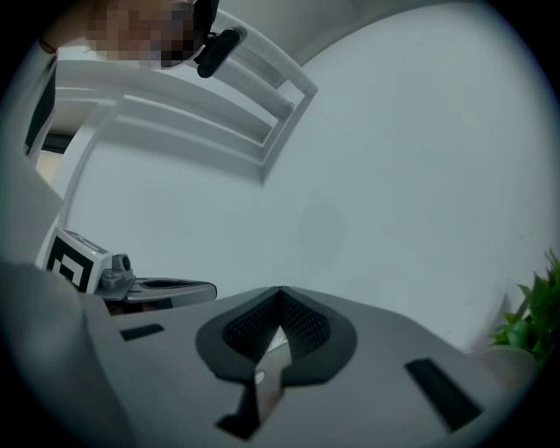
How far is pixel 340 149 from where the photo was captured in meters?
0.432

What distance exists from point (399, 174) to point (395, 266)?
0.259m

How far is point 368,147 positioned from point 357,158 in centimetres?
5.6

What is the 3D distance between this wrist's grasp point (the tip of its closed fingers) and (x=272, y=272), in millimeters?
559

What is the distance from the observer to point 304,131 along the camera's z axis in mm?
573

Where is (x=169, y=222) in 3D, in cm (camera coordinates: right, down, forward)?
(-43.8, 0.2, 42.7)

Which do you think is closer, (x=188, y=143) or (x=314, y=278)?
(x=314, y=278)

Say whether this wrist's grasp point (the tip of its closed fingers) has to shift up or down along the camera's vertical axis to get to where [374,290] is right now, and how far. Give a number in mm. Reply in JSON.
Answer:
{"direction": "down", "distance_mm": 146}

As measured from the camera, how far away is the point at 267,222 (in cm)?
70.0

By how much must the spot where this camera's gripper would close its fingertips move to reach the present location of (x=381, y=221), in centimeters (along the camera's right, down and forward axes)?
(29.7, -5.4, 21.7)

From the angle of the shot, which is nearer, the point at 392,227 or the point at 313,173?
the point at 392,227

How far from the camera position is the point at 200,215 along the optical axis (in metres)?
0.518

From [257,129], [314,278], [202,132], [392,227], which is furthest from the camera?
[257,129]

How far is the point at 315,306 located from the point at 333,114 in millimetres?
680

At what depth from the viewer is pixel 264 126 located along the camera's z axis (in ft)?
2.533

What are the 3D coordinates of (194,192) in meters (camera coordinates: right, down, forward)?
(-0.381, -0.133, 0.515)

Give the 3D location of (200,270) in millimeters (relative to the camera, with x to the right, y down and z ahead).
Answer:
(-326, 199, 471)

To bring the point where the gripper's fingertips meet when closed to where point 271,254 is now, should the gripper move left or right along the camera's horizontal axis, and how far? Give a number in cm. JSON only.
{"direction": "left", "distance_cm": 3.9}

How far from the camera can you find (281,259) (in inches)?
23.43

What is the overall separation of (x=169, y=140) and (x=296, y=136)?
2.066 feet

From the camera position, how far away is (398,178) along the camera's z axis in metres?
0.292

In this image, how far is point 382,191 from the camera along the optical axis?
0.326 meters

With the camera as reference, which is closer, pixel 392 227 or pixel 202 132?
pixel 392 227

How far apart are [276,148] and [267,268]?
679mm

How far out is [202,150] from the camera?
563mm

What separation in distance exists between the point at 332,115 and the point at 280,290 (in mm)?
673

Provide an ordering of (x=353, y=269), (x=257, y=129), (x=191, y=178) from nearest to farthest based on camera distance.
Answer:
(x=353, y=269) < (x=191, y=178) < (x=257, y=129)
